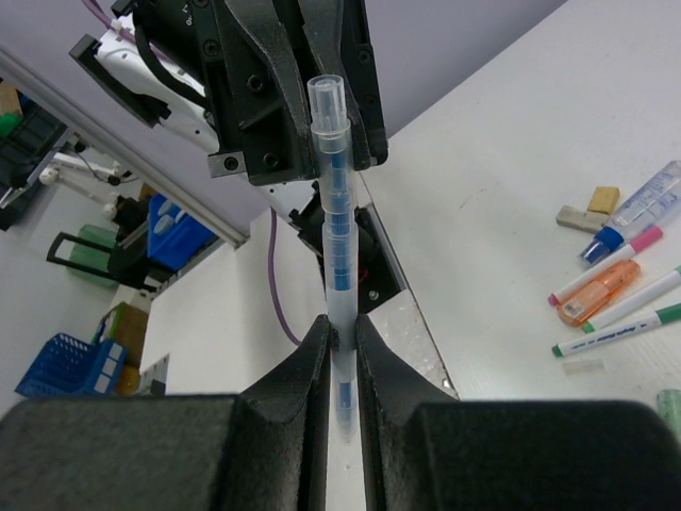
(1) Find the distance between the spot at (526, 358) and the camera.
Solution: 16.5 inches
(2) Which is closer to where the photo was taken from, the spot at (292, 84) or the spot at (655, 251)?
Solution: The spot at (292, 84)
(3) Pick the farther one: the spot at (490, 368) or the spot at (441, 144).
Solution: The spot at (441, 144)
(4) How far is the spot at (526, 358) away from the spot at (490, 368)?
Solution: 1.5 inches
